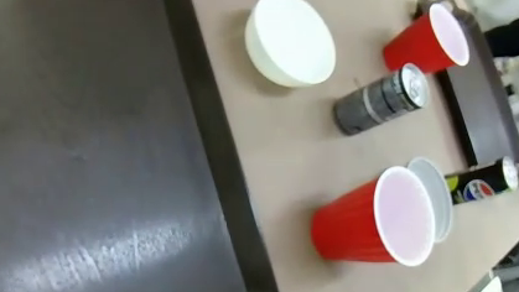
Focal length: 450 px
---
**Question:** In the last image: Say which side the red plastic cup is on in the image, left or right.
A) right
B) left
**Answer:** A

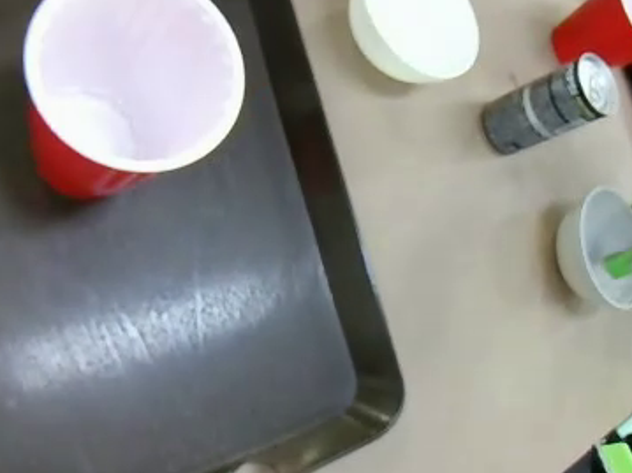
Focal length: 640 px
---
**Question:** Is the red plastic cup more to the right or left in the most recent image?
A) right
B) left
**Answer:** A

